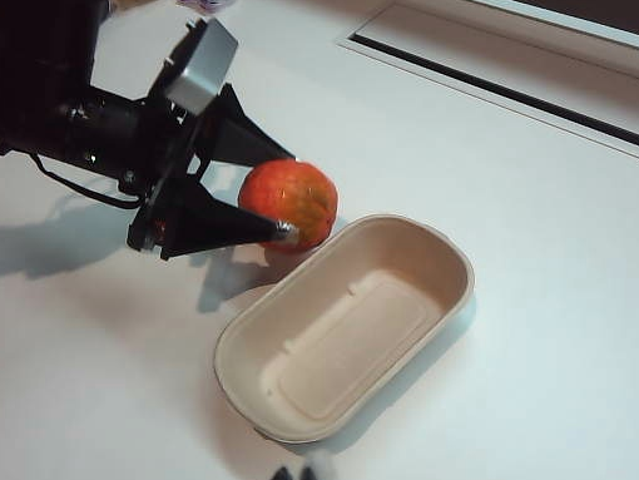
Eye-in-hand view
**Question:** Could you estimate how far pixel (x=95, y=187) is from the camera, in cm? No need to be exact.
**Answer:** 60cm from the camera.

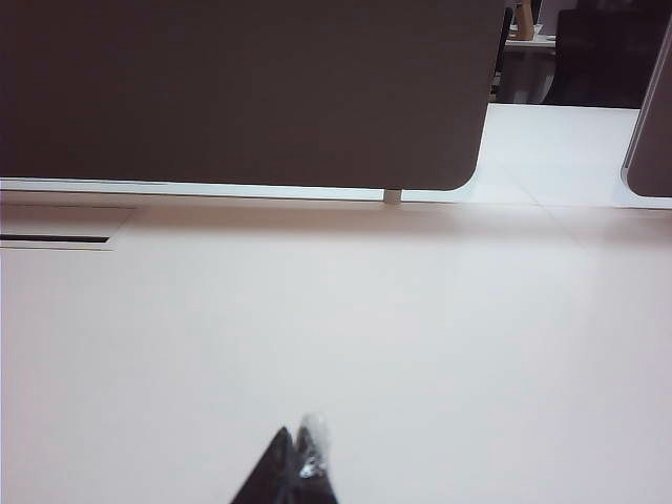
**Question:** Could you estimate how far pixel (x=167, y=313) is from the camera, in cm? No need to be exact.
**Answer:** 40cm from the camera.

